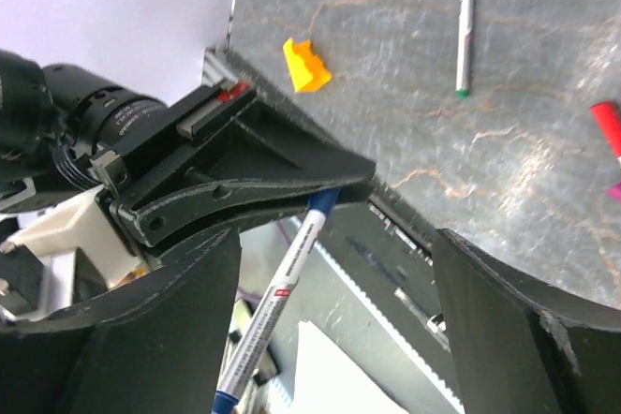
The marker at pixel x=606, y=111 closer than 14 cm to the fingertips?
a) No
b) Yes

a

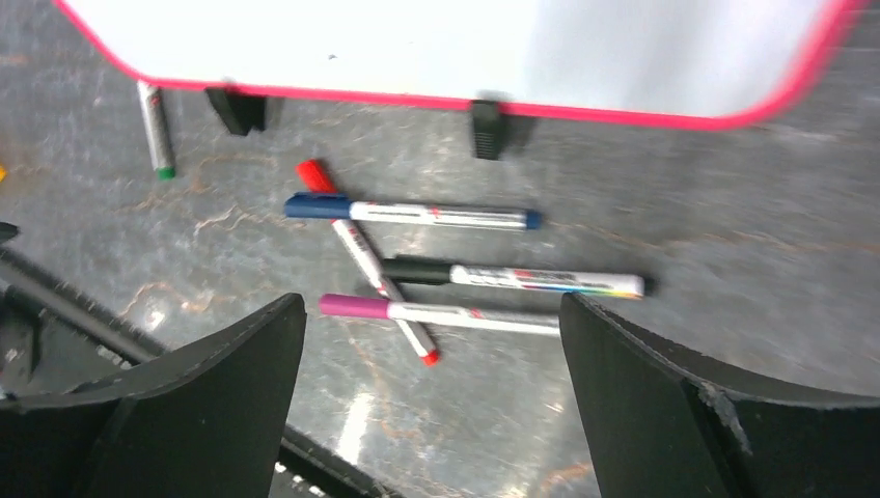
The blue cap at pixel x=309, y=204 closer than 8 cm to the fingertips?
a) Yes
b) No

b

